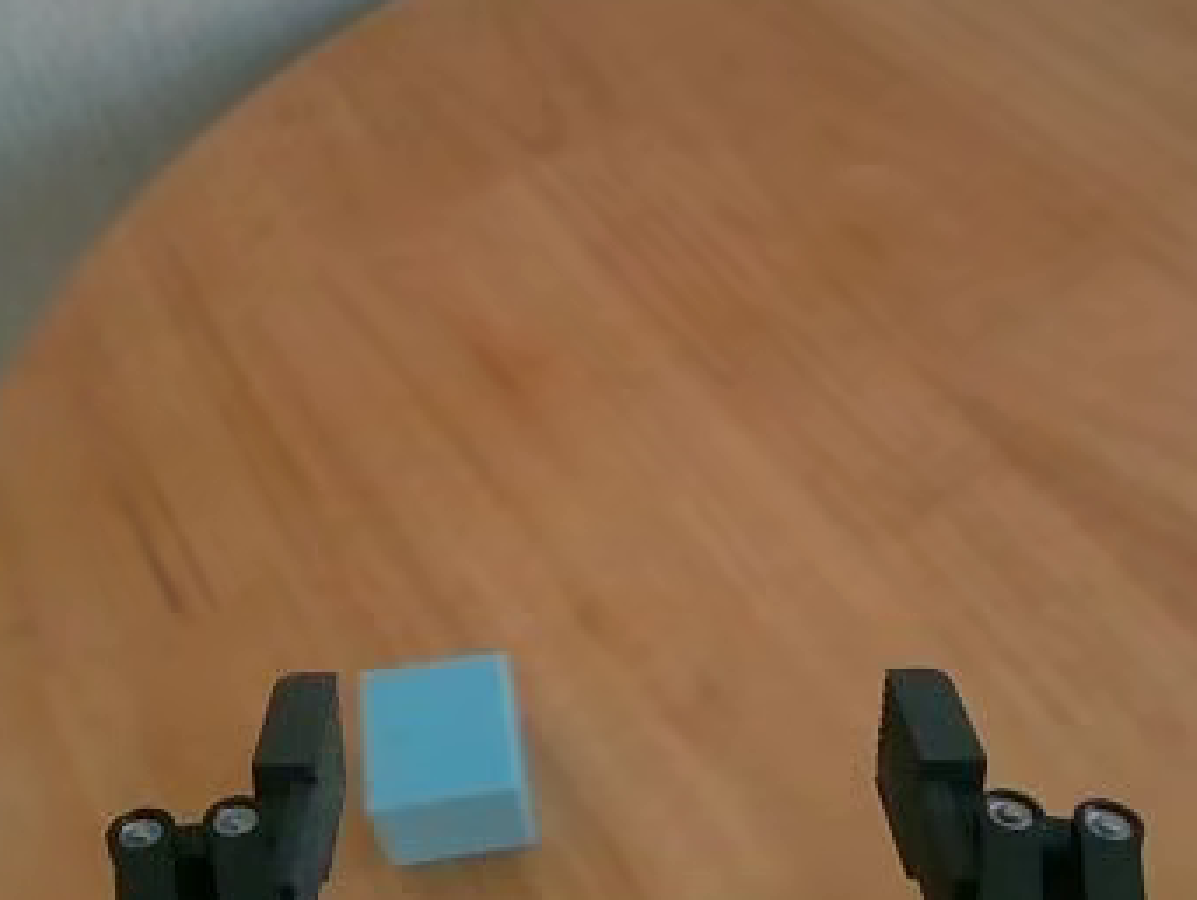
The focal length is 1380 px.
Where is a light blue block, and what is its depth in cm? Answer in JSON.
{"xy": [446, 761], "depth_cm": 27.0}
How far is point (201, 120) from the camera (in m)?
0.547
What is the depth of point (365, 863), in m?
0.290
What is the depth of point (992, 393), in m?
0.350
